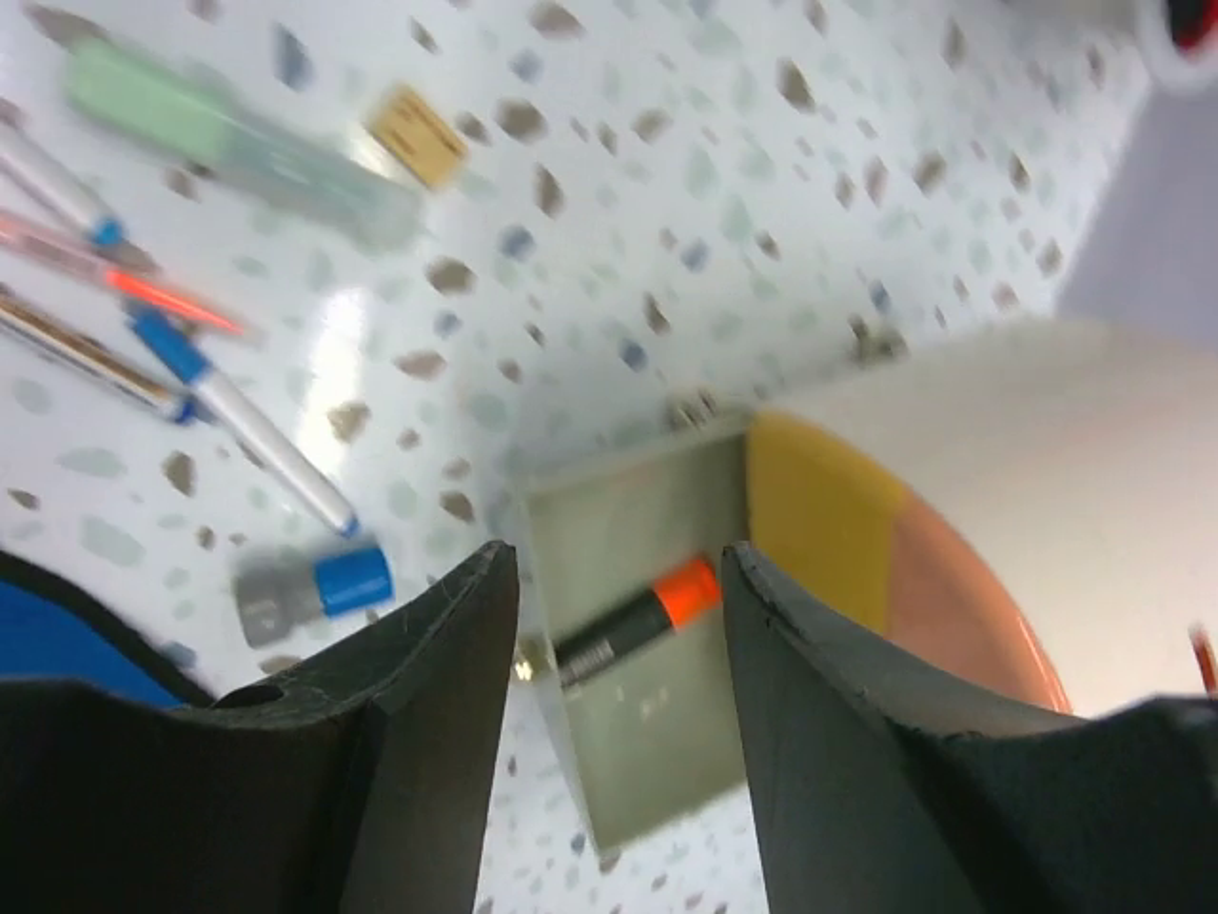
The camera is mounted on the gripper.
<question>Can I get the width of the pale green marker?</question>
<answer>0.026 meters</answer>
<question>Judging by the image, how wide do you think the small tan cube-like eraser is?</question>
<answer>0.022 meters</answer>
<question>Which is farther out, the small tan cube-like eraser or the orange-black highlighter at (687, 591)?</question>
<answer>the orange-black highlighter</answer>
